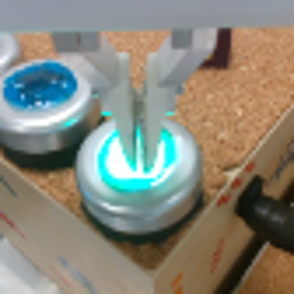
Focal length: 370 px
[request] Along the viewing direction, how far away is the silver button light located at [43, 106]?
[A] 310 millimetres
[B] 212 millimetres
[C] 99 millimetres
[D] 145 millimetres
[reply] B
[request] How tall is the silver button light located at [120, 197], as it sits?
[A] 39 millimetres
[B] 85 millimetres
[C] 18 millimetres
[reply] A
